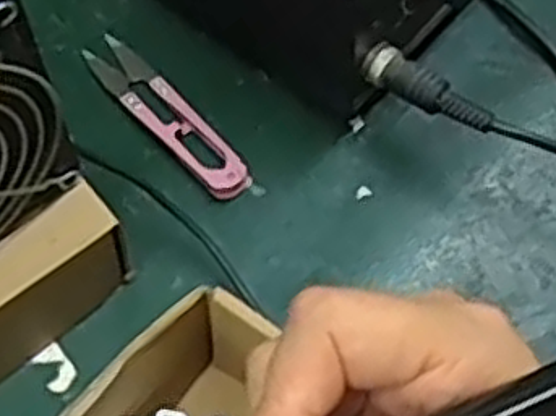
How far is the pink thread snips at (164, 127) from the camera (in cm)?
46.2
